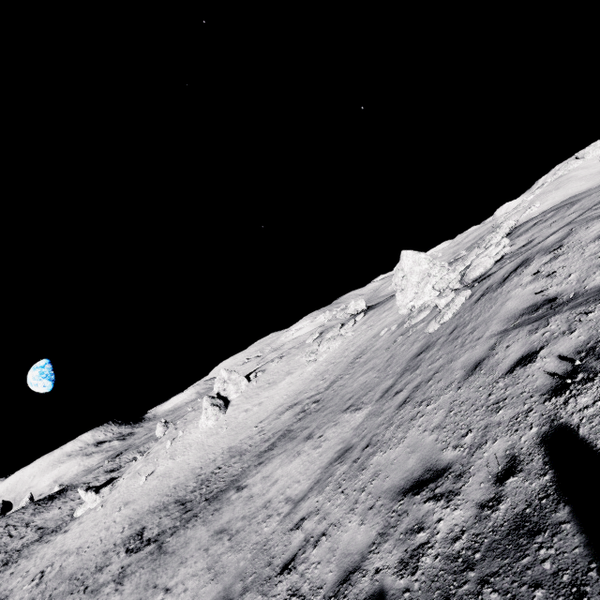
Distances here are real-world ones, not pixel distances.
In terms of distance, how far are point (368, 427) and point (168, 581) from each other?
8.82m

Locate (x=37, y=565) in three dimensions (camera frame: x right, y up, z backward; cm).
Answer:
(-2100, -2122, -2395)

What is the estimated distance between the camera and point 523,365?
480 cm

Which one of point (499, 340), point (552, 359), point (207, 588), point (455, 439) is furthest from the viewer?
point (207, 588)

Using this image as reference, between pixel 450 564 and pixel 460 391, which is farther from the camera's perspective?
pixel 460 391

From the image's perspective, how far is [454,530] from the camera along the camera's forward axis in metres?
3.54

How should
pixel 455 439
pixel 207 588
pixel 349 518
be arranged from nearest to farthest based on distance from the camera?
pixel 455 439, pixel 349 518, pixel 207 588

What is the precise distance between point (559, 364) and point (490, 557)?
8.83ft

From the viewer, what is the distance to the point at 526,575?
252cm

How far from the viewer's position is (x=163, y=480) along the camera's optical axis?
2392cm

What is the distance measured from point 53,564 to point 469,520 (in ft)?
98.8

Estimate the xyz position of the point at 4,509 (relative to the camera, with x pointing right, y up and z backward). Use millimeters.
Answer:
(-53795, -38108, -54562)

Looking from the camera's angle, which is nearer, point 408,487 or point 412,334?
point 408,487

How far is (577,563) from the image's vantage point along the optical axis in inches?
90.0

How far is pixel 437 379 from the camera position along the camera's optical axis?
276 inches

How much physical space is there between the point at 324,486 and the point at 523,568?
564cm

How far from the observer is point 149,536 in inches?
625

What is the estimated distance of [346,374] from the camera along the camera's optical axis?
1720 centimetres

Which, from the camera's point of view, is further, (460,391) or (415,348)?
(415,348)

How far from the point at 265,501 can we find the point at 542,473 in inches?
367

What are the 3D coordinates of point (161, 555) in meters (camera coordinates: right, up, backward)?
(-5.84, -10.80, -12.68)

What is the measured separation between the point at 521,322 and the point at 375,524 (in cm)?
476

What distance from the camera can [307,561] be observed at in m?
5.61
